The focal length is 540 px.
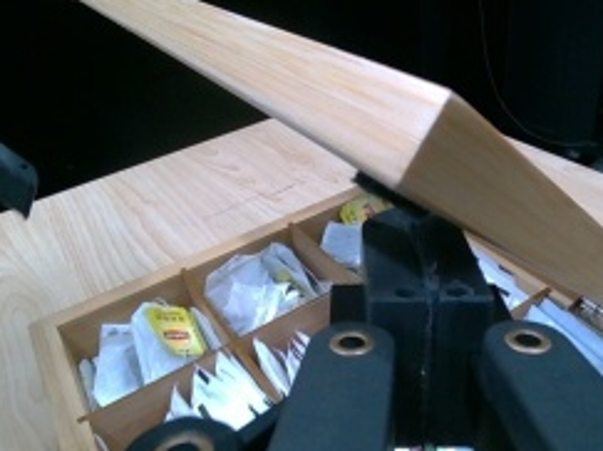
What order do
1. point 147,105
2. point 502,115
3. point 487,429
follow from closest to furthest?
point 487,429, point 147,105, point 502,115

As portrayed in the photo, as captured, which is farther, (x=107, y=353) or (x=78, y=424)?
(x=107, y=353)

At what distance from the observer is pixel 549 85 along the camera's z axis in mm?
1730

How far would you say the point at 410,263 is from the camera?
0.09 metres

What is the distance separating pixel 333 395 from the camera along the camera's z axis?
0.200 feet

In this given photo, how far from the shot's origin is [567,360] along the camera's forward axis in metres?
0.06

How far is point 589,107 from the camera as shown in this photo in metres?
1.68

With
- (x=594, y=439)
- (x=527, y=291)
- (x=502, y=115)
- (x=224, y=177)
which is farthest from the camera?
(x=502, y=115)

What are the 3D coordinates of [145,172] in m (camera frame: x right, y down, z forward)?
(-0.162, -0.057, 0.589)

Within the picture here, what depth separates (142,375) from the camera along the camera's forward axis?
0.28 m

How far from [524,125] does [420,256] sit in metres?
1.97

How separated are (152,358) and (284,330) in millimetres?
63

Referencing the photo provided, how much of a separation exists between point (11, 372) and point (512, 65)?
70.80 inches

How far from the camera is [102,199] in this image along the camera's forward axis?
55.2cm

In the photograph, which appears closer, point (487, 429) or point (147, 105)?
point (487, 429)

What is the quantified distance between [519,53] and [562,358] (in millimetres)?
1917

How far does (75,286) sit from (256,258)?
18.8 cm

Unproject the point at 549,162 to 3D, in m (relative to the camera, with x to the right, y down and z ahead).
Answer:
(0.242, -0.062, 0.501)

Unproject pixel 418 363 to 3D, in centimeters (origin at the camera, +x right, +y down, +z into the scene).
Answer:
(1.7, 2.0, 7.7)

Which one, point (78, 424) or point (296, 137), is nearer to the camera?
point (78, 424)

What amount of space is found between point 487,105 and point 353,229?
1.67 m

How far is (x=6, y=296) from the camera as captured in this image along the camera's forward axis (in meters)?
0.44

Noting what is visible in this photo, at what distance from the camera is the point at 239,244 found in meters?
0.33
